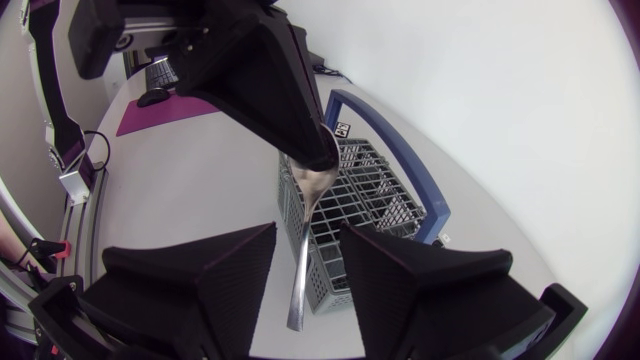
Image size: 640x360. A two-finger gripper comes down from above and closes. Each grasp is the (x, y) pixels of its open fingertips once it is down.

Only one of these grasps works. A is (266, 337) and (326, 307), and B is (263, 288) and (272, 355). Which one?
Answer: A

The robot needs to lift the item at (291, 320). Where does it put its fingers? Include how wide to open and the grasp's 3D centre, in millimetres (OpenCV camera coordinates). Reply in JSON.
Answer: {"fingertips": [[272, 319], [315, 318]], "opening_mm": 33, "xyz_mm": [-13, 115, 146]}

